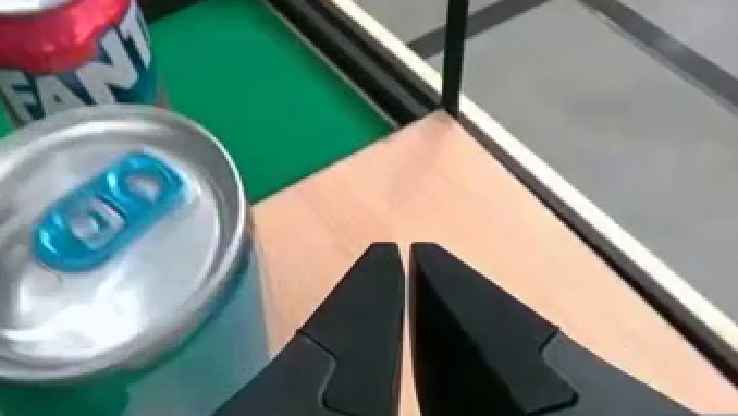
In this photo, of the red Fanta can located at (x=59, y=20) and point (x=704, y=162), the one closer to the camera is the red Fanta can located at (x=59, y=20).
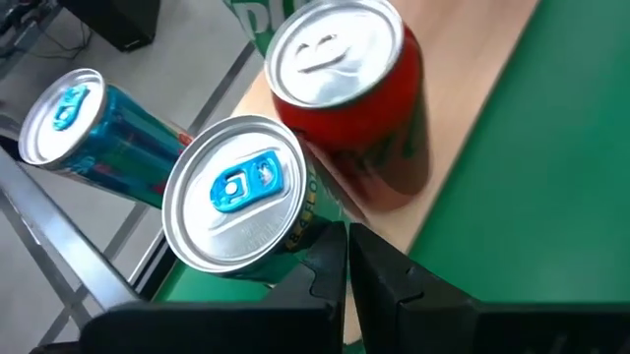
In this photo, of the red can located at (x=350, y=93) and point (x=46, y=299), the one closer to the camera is the red can located at (x=350, y=93).
